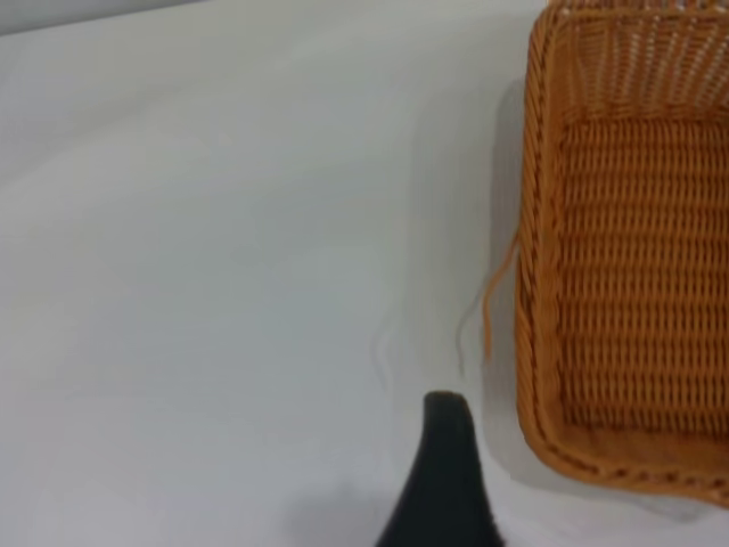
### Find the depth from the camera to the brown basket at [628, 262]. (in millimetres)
487 millimetres.

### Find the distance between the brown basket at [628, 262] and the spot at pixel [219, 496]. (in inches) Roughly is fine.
13 inches.

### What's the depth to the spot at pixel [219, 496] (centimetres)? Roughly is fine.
46 centimetres.

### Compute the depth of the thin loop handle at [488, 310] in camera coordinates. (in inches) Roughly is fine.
19 inches.

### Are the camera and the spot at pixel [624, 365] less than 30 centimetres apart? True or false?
False.

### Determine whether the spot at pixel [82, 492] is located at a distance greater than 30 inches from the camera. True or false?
False.

